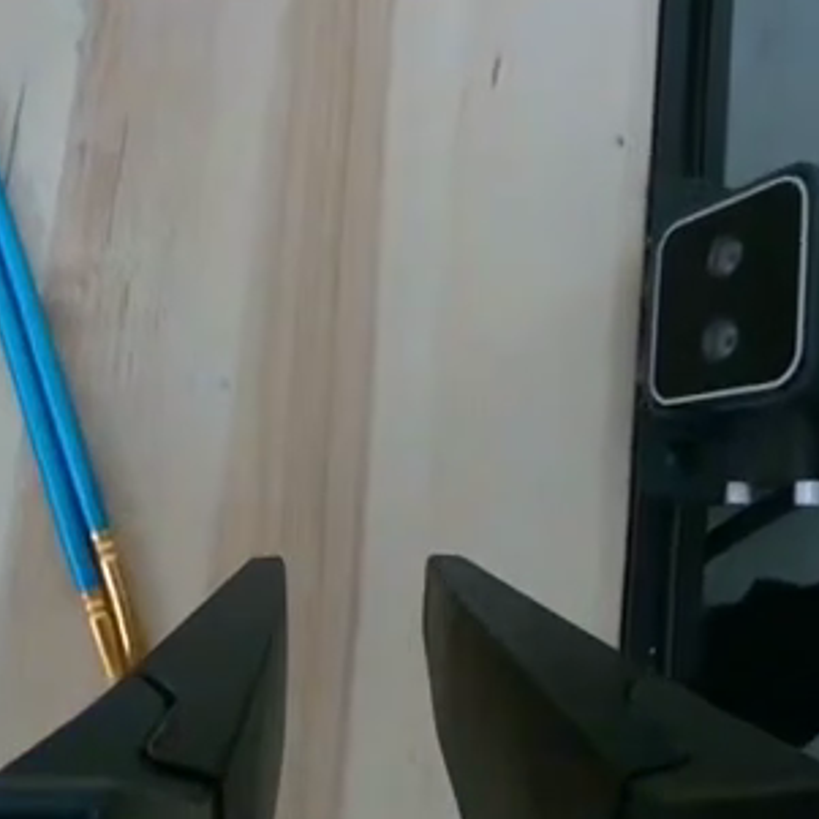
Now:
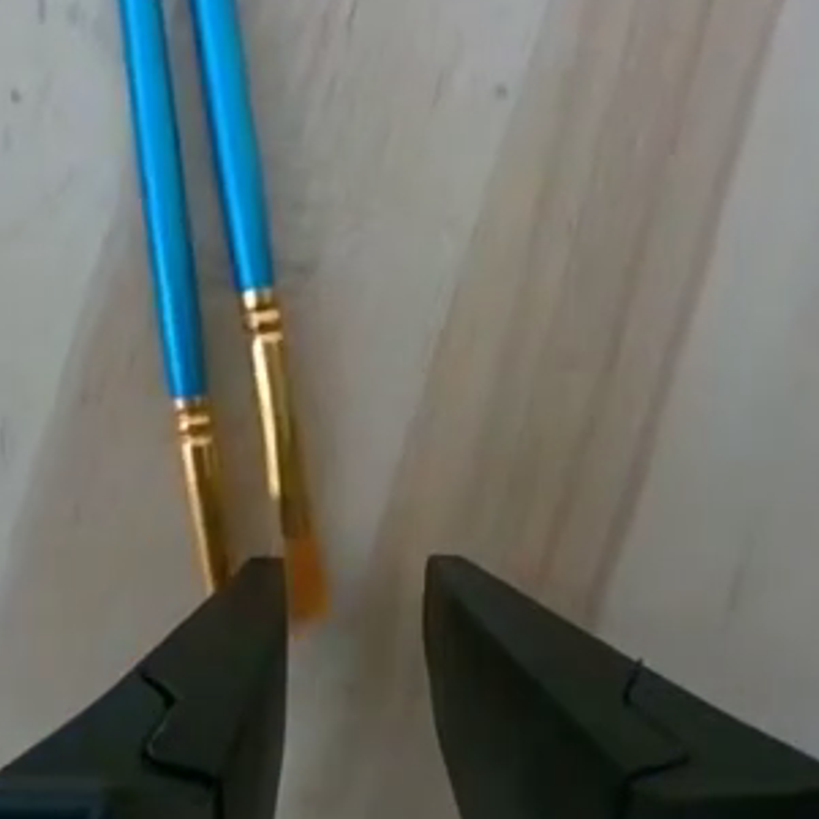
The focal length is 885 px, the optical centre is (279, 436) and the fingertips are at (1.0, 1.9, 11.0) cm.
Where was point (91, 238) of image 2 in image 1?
[0, 519]
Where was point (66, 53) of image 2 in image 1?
out of view
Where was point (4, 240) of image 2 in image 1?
out of view
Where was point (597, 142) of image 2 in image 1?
[287, 404]
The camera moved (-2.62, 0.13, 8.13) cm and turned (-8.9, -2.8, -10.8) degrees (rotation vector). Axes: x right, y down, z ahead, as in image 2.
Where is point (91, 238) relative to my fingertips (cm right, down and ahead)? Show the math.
Match in image 1: (0, 519)
Lens distortion: small
Without the rotation = (0, 519) rotated by (8.9, 2.8, 10.8) degrees = (49, 333)
Parallax in y = 333 − 238 = 95 px
Pixels from centre = 333 − 436 = -103 px
Depth = (focal length × move down − pixels from centre × move ahead) ÷ parallax = (885 × 0.13 − (-103) × 8.13) ÷ 95 = (115.05 − (-837.39)) ÷ 95 = 952.44 ÷ 95 = 10.0 cm
Right of the camera = (x − centre x) × depth ÷ focal length = (91 − 279) × 10.0 ÷ 885 = -2.1 cm
Down from the camera = (y − centre y) × depth ÷ focal length = (238 − 436) × 10.0 ÷ 885 = -2.2 cm
From the fingertips = (right, down, depth) − fingertips = (-2.1, -2.2, 10.0) − (1.0, 1.9, 11.0) = (-3.1, -4.1, -1.0) cm
Between the fingers? no
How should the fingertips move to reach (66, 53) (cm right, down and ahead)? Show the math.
Match in image 1: out of view, so can't triangulate
Estimated depth ≈ 10.5 cm
Right of the camera = (x − centre x) × depth ÷ focal length = (66 − 279) × 10.5 ÷ 885 = -2.5 cm
Down from the camera = (y − centre y) × depth ÷ focal length = (53 − 436) × 10.5 ÷ 885 = -4.5 cm
From the fingertips = (right, down, depth) − fingertips = (-2.5, -4.5, 10.5) − (1.0, 1.9, 11.0) = (-3.5, -6.4, -0.5) cm
Between the fingers? no
